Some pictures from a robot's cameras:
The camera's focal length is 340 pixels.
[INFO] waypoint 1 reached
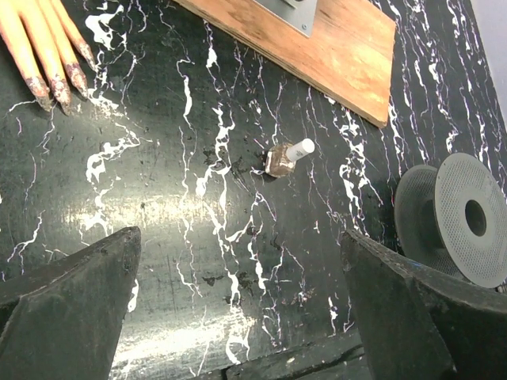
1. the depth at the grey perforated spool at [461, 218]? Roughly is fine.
approx. 19 inches
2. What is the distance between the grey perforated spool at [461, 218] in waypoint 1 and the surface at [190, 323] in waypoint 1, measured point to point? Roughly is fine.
approx. 16 inches
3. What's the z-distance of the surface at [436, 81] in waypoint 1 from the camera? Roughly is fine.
approx. 26 inches
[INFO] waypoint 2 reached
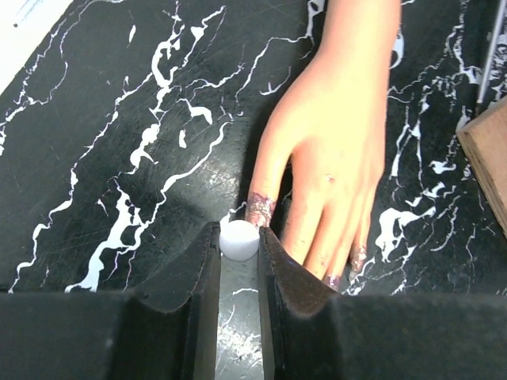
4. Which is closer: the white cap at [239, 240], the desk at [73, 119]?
the white cap
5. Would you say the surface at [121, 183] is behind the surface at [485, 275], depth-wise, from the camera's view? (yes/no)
no
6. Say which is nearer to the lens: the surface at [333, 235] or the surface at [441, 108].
the surface at [333, 235]
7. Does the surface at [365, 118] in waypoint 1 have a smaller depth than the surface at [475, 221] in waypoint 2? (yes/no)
no
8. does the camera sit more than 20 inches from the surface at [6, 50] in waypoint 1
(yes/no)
no
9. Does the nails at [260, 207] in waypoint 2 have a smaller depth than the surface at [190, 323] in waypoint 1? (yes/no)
yes
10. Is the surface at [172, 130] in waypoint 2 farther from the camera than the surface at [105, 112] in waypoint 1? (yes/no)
no
